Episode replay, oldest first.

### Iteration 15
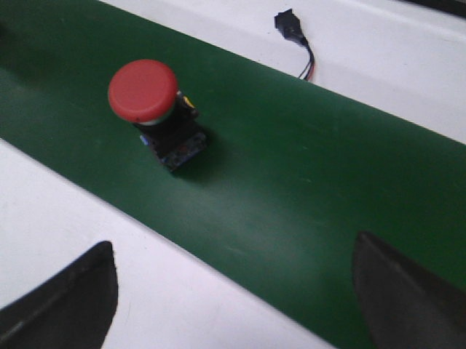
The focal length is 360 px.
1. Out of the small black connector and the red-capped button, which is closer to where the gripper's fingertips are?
The red-capped button.

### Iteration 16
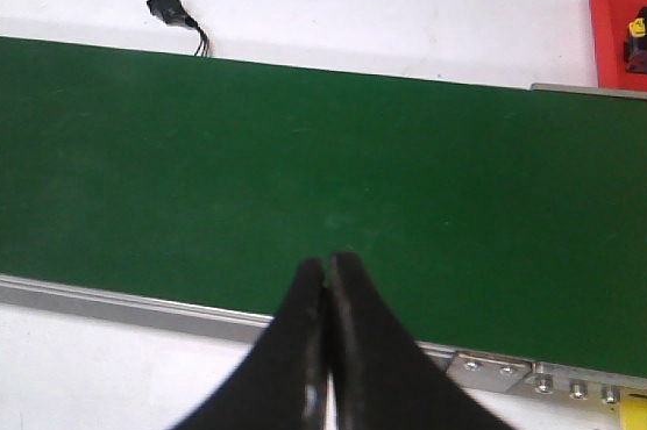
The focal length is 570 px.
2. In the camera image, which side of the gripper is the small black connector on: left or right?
Left.

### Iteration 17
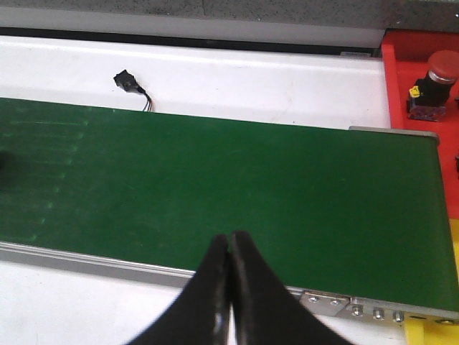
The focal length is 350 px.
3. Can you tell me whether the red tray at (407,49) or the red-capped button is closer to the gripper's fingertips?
The red-capped button.
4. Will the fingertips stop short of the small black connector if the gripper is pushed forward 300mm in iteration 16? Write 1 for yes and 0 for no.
1
